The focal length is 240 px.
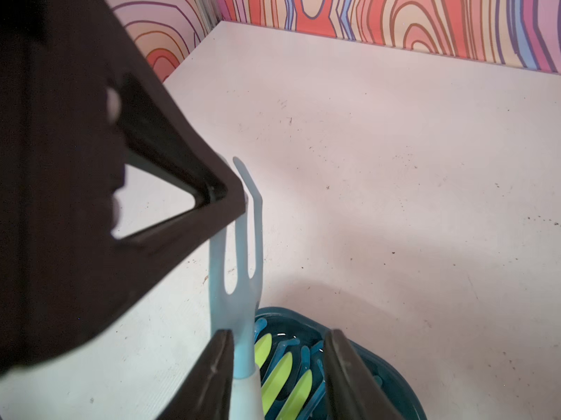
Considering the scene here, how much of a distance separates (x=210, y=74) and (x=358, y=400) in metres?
0.540

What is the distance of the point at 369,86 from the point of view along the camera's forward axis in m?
0.393

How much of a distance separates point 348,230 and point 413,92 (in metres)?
0.250

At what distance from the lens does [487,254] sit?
0.832 feet

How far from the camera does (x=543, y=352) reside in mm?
211

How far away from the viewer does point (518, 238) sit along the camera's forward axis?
10.07 inches

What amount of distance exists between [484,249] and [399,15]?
1.245 ft

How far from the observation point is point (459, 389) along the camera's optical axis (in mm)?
210

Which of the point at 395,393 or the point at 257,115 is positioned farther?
the point at 257,115

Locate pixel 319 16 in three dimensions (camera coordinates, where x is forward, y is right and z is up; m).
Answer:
(0.464, 0.078, 0.357)

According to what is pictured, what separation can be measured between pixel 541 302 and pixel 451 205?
11.7 cm

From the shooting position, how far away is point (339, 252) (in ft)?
0.924

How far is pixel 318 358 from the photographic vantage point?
21.8 cm

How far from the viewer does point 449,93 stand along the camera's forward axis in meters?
0.359

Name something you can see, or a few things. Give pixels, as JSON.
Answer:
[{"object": "rake", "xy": [236, 302]}]

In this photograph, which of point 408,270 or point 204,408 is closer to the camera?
point 204,408

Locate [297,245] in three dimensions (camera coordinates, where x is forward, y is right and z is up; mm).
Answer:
(293, 21, -41)
